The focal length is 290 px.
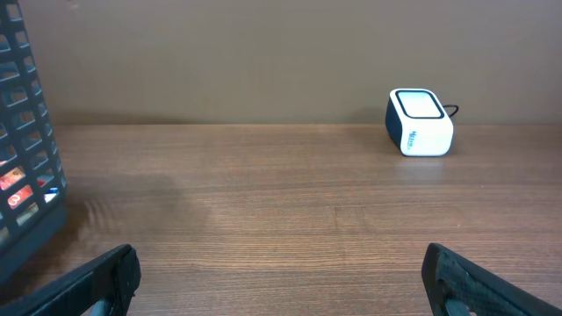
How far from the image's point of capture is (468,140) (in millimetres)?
554

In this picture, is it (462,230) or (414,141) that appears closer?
(462,230)

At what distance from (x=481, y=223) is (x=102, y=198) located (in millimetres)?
502

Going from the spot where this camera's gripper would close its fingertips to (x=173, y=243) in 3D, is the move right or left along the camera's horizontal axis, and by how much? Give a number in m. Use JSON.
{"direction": "left", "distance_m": 0.122}

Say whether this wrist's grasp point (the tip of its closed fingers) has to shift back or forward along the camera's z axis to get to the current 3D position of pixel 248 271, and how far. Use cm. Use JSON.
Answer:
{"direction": "forward", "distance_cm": 19.6}

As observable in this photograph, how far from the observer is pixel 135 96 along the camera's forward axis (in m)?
0.604

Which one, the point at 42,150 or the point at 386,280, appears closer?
the point at 386,280

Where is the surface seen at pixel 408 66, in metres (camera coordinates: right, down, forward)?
(0.257, -0.187, 0.572)

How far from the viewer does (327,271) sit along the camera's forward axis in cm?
29.2

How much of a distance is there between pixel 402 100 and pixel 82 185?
1.788ft

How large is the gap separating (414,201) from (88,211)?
0.437m

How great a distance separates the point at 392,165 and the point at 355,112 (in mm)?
189

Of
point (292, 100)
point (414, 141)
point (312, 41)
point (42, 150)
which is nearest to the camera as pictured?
point (42, 150)

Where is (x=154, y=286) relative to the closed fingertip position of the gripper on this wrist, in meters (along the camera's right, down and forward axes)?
(-0.123, 0.091, 0.181)

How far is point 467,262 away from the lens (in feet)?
0.254

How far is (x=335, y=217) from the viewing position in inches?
14.30

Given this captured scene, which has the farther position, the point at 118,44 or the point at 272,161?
the point at 118,44

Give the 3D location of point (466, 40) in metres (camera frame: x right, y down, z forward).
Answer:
(0.359, -0.229, 0.547)

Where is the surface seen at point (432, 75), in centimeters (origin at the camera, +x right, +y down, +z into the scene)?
(31.0, -17.0, 58.2)

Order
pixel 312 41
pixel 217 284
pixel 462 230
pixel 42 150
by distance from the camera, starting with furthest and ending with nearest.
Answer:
pixel 312 41 > pixel 462 230 > pixel 42 150 > pixel 217 284

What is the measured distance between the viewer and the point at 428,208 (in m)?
0.378

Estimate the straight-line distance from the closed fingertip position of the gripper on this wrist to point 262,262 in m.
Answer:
0.221

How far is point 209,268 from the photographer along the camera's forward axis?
0.296 metres

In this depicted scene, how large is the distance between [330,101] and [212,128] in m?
0.256

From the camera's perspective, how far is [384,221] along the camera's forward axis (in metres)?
0.356

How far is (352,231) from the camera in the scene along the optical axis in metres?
0.342

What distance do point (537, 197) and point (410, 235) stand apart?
0.224 m
